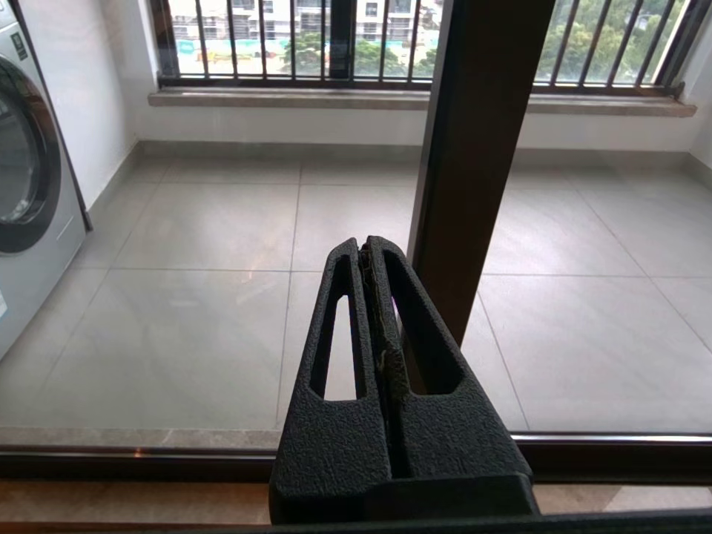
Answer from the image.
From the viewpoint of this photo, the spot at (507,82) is 0.440 m away.
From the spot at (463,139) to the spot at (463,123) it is 0.017 m.
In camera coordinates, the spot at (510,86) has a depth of 0.442 m.
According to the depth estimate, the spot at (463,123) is 0.463 m from the camera.
